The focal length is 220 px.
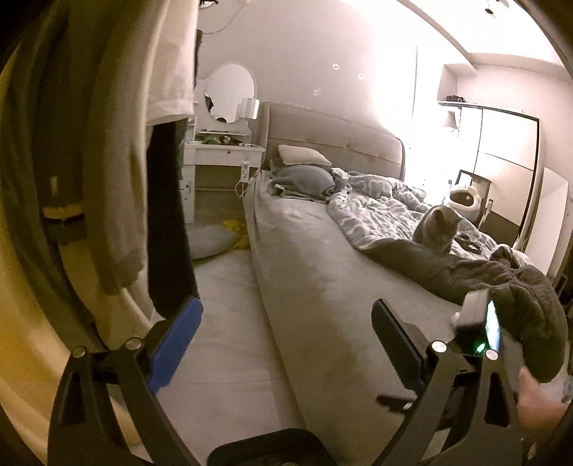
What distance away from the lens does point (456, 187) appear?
1684 millimetres

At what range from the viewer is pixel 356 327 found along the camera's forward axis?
401mm

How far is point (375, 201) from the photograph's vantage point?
49.86 inches

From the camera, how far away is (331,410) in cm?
34.0

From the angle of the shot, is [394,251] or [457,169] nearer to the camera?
[394,251]

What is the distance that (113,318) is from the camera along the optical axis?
324 mm

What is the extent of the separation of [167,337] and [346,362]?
1.265 ft

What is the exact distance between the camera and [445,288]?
1.575ft

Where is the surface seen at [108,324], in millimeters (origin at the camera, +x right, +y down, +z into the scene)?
(-379, 188, 331)

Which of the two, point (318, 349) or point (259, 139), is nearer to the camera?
point (318, 349)

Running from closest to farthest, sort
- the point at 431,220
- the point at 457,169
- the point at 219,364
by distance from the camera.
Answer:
the point at 431,220 < the point at 219,364 < the point at 457,169

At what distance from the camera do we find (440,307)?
44.3 centimetres

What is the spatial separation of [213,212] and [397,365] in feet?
5.762

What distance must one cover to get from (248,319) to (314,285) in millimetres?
480

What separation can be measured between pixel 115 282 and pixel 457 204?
88.72 inches

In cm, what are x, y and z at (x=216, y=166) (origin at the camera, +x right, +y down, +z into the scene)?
(-51.2, -53.2, 155.4)

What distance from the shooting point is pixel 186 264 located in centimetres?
47.5

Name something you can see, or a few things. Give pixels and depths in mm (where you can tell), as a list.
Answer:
- dark gray blanket (501, 279)
- gray cushion (211, 240): 1326 mm
- round mirror (231, 91)
- hanging clothes (107, 161): 176 mm
- rumpled patterned duvet (376, 208)
- white dressing worktop (225, 152): 1427 mm
